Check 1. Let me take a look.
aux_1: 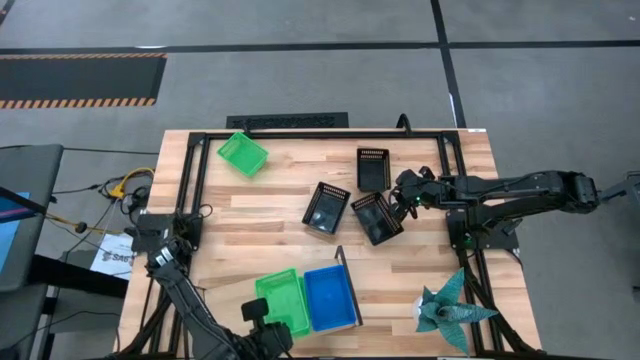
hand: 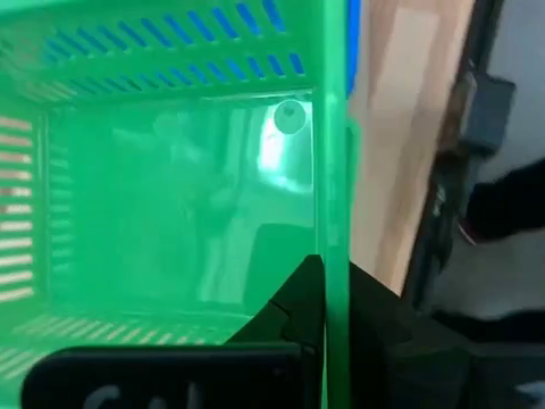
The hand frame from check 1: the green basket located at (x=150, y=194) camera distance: 203mm.
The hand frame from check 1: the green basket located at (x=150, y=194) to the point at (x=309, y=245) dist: 92mm.
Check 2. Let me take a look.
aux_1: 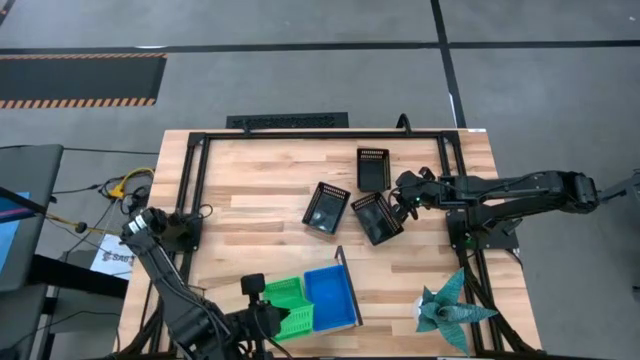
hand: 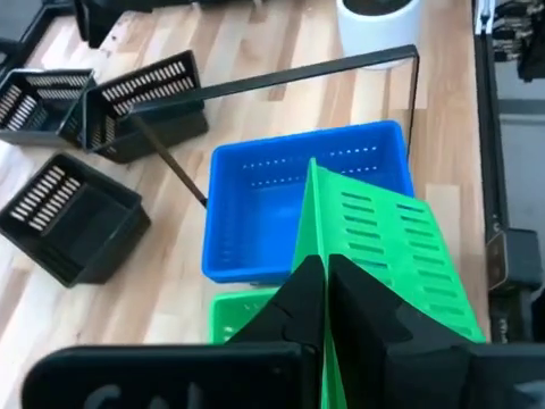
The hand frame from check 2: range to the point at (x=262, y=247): 329mm.
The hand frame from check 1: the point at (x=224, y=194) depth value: 191mm.
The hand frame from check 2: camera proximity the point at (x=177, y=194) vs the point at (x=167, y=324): The point at (x=167, y=324).
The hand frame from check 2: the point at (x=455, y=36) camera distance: 468mm.
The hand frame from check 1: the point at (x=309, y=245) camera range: 177mm.
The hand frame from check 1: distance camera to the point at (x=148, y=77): 180mm.
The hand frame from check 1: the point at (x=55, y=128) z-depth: 220mm.
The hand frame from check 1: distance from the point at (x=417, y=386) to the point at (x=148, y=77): 177mm.
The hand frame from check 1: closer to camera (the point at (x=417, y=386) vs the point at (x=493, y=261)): The point at (x=417, y=386).
